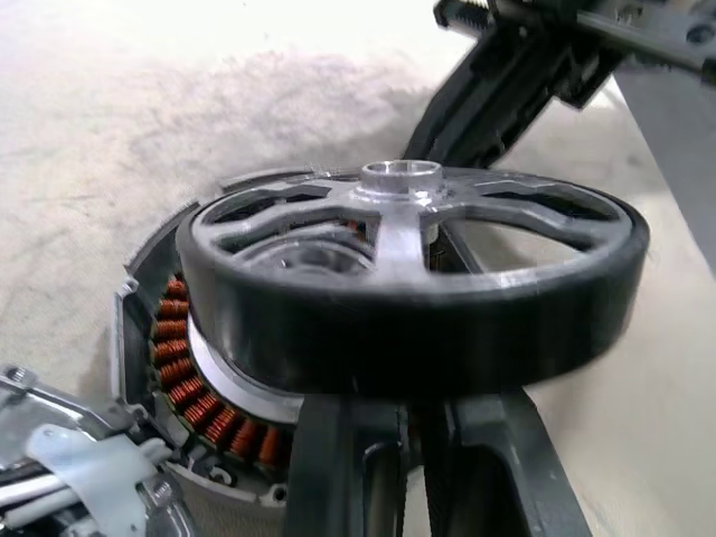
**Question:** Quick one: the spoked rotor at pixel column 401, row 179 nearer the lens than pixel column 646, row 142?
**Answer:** Yes.

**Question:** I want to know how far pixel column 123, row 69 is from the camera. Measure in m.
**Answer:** 0.222m.

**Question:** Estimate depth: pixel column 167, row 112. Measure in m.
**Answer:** 0.203m.

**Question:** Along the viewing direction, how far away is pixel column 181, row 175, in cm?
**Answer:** 17.9cm.

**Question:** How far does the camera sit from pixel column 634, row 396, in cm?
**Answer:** 13.4cm.

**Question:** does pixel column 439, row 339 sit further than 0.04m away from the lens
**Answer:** Yes.

